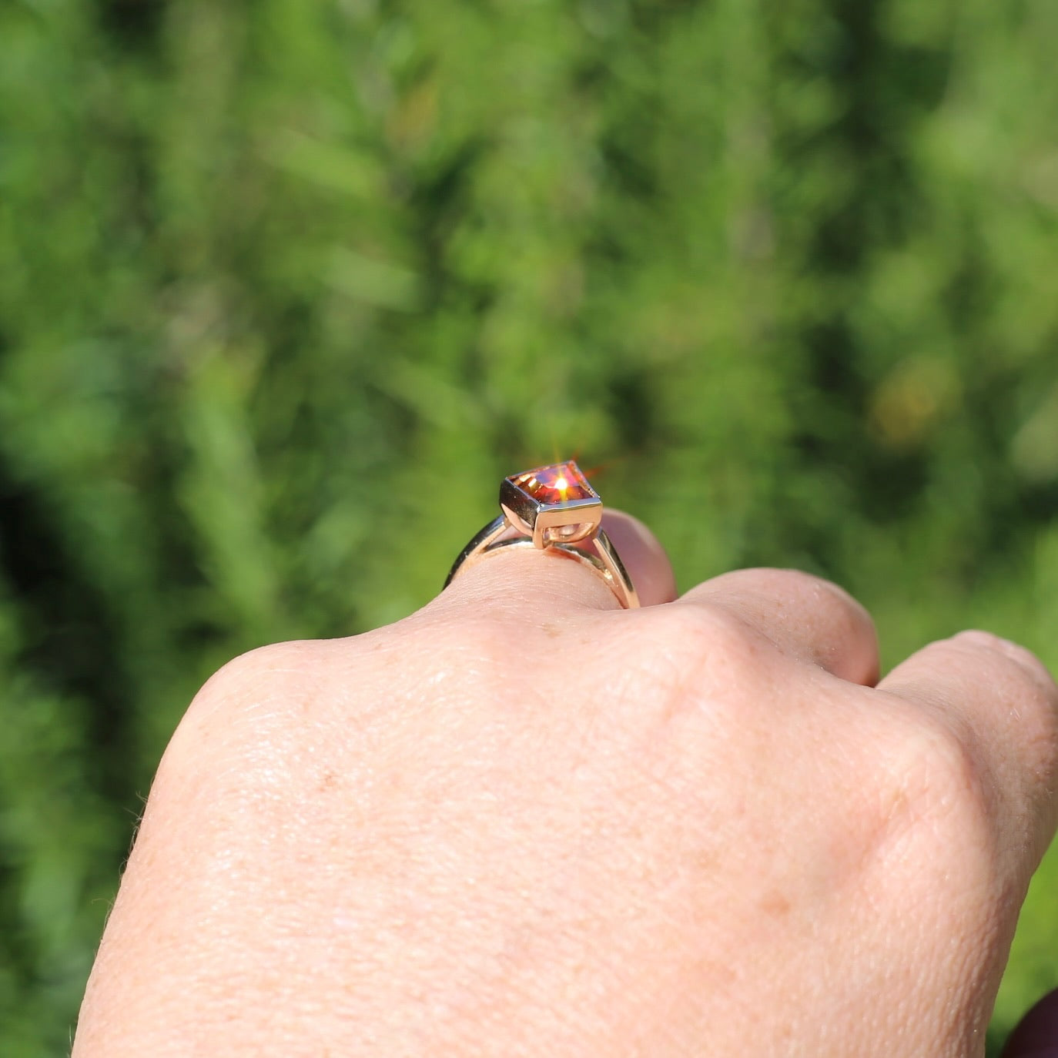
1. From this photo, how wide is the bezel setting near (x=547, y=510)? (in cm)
0.9 centimetres
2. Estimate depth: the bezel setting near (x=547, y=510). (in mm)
169 millimetres
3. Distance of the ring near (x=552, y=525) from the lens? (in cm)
17.1 centimetres
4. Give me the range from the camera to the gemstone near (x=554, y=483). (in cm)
17.2 centimetres
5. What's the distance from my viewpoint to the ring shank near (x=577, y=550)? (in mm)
174 millimetres
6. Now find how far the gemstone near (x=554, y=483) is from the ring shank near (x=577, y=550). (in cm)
0.8 centimetres
